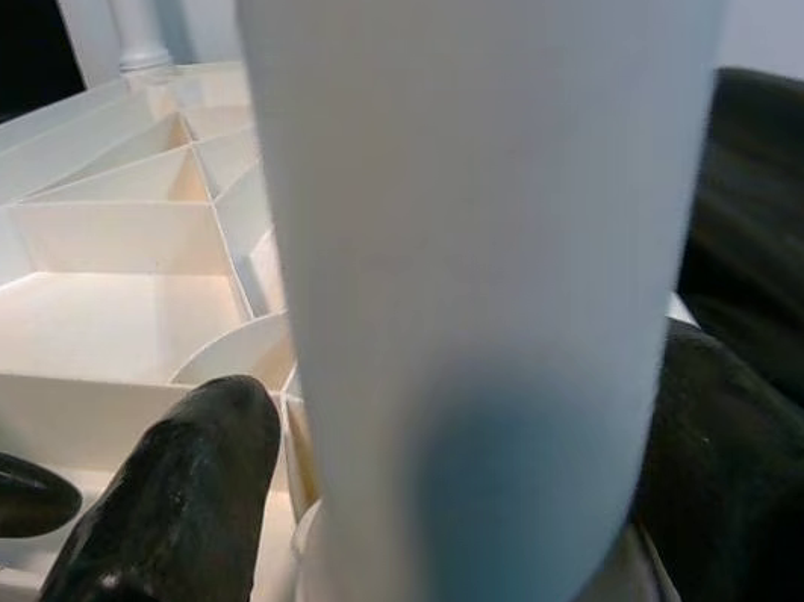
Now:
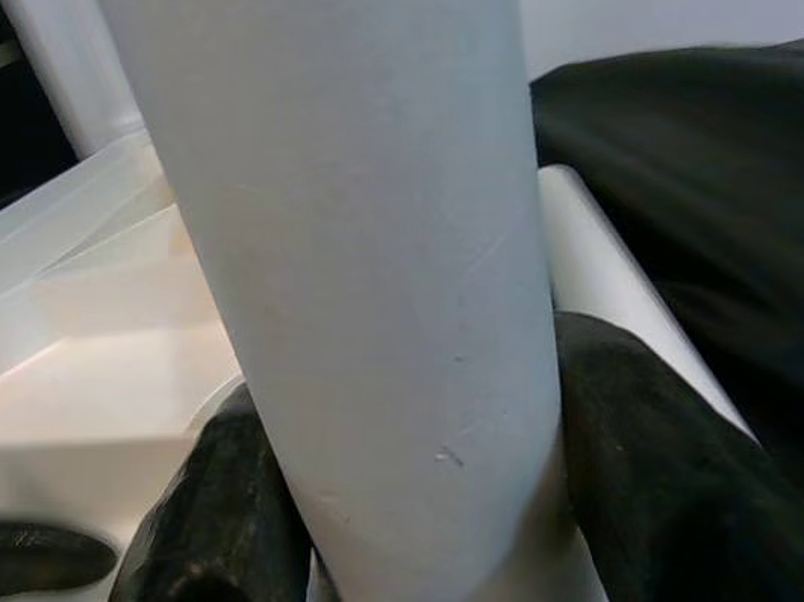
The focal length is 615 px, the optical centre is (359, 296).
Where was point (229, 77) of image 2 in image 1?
out of view
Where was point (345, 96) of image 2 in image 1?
out of view
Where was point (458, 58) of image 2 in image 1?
out of view
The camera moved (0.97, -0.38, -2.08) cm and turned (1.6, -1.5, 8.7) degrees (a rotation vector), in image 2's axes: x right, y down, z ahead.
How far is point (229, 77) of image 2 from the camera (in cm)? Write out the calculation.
Same point in image 1: out of view, so can't triangulate
Depth ≈ 5.0 cm
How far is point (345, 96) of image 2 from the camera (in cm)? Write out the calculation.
Same point in image 1: out of view, so can't triangulate
Depth ≈ 5.0 cm
